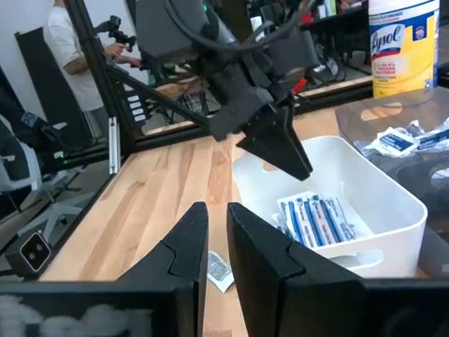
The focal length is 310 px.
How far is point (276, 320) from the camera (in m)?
0.065
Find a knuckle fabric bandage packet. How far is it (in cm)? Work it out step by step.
Location: (319, 228)
Edges: (287, 226), (343, 212)
Span in pixels = √((343 - 287)² + (226 - 212)²) = 58 px
Actual span ≈ 6.2 cm
Depth = focal length × actual span / span in pixels = 310 × 6.2 / 58 = 33.1 cm
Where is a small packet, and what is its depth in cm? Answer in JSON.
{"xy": [219, 270], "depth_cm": 33.9}
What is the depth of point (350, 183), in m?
0.360
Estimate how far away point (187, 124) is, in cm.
84.6
